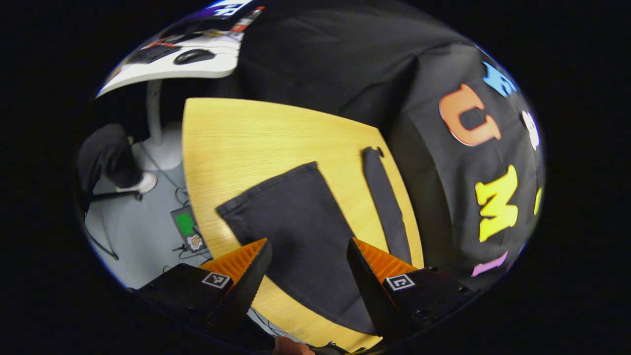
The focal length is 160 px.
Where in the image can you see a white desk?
[177, 63]

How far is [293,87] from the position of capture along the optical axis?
26.01 inches

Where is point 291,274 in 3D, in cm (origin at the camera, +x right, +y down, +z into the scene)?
(-3.6, 16.4, 20.0)

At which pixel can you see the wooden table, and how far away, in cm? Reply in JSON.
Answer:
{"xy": [236, 143], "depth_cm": 22.6}

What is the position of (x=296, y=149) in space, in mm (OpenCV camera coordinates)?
(-37, -70, 309)

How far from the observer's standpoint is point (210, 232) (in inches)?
6.21

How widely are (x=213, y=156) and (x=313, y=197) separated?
7.46 inches

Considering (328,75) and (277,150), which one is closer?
(277,150)

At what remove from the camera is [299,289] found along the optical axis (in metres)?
0.194

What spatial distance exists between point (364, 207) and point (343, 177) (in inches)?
4.10

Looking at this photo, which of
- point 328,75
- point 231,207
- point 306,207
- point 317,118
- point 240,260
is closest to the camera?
point 240,260

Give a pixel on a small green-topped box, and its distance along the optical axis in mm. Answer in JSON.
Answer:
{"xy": [187, 227], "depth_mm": 447}

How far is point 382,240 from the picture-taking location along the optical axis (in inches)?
15.17

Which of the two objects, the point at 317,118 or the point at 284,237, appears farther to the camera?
the point at 317,118

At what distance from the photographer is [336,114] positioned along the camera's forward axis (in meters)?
0.840

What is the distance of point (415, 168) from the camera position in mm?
650

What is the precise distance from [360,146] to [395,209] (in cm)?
27.9

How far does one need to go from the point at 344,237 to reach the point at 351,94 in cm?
77.5

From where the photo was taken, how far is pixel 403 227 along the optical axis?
49.6 cm

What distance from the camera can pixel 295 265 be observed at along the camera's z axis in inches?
8.34
